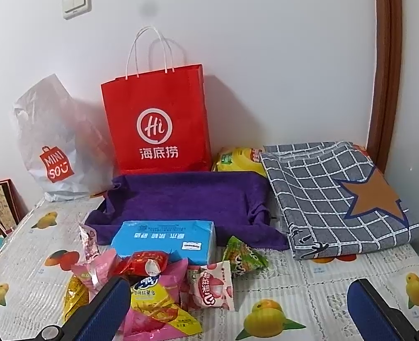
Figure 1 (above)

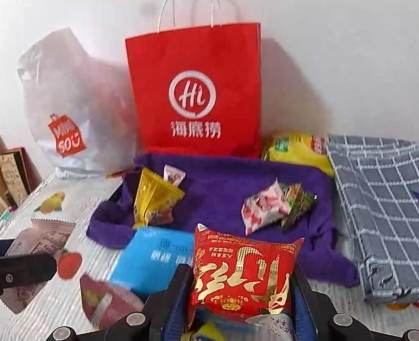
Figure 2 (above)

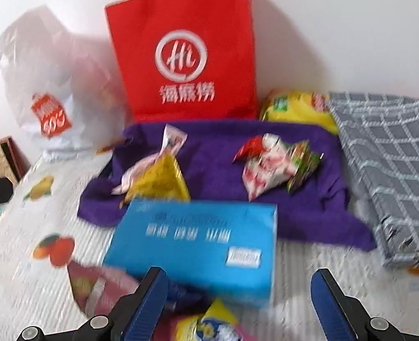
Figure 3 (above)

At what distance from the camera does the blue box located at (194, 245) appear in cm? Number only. 20.7
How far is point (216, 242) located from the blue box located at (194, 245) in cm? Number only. 1.9
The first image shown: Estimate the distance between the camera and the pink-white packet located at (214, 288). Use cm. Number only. 30.6
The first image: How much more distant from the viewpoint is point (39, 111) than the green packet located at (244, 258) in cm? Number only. 13.6
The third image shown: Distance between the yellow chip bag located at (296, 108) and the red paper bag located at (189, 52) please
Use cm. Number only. 20.5
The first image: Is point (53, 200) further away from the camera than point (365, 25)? Yep
